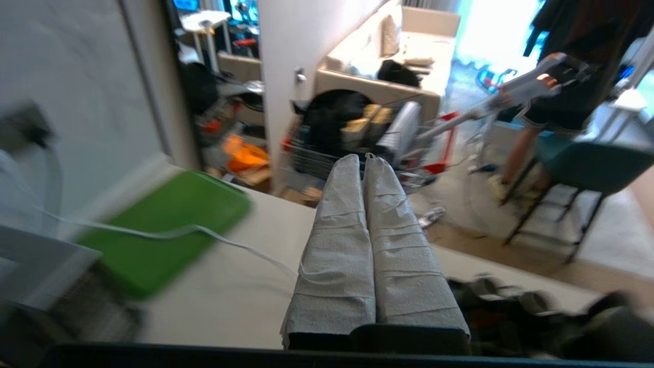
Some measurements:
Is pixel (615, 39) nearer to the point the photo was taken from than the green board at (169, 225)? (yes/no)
No

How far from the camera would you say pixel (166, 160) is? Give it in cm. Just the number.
110.9

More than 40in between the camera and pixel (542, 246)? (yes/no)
Yes

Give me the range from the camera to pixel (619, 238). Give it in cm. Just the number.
221.4

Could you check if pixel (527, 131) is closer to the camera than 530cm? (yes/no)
Yes

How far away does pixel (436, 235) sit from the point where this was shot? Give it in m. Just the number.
2.157

